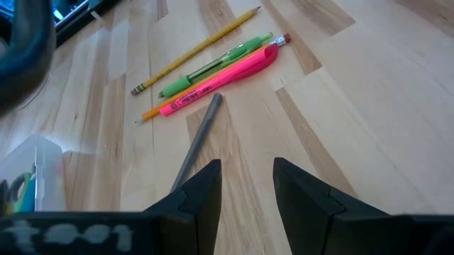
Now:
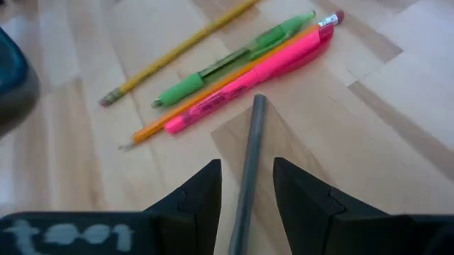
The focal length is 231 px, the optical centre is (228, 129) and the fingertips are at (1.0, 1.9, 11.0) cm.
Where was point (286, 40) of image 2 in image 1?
[246, 55]
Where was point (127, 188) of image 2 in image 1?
[134, 148]
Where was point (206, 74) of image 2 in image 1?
[192, 77]
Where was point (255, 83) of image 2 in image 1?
[220, 85]
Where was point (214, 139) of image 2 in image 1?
[187, 122]
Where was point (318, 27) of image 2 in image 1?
[266, 46]
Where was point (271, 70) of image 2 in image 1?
[228, 76]
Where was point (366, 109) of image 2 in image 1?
[280, 108]
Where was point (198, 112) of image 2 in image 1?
[181, 102]
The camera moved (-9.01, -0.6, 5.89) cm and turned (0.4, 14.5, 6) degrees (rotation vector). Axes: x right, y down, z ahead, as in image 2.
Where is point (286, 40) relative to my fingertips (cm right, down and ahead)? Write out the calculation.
Same point in image 1: (246, 55)
Lens distortion: small
Corrected for the turn = (246, 55) rotated by (-0.4, -14.5, -6) degrees = (179, 57)
Shift in x = 179 - 286 = -107 px
Pixels from centre = 179 - 228 = -49 px
Depth = (focal length * move right - pixels from centre * move ahead) / shift = (231 * (-9.01) - (-49) * 5.89) / (-107) = (-2081.31 - (-288.61)) / (-107) = -1792.7 / (-107) = 16.8 cm
Right of the camera = (x - centre x) * depth / focal length = (286 - 228) * 16.8 / 231 = 4.2 cm
Down from the camera = (y - centre y) * depth / focal length = (40 - 129) * 16.8 / 231 = -6.5 cm
Offset = (right, down, depth) - fingertips = (4.2, -6.5, 16.8) - (1.0, 1.9, 11.0) = (3.2, -8.4, 5.8) cm
Between the fingers? no
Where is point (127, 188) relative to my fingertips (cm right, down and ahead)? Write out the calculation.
Same point in image 1: (134, 148)
Lens distortion: small
Corrected for the turn = (134, 148) rotated by (-0.4, -14.5, -6) degrees = (59, 167)
Shift in x = 59 - 127 = -68 px
Pixels from centre = 59 - 228 = -169 px
Depth = (focal length * move right - pixels from centre * move ahead) / shift = (231 * (-9.01) - (-169) * 5.89) / (-68) = (-2081.31 - (-995.41)) / (-68) = -1085.9 / (-68) = 16.0 cm
Right of the camera ≈ -7.1 cm
Down from the camera ≈ 4.1 cm
Offset = (right, down, depth) - fingertips = (-7.1, 4.1, 16.0) - (1.0, 1.9, 11.0) = (-8.1, 2.2, 5.0) cm
Between the fingers? no
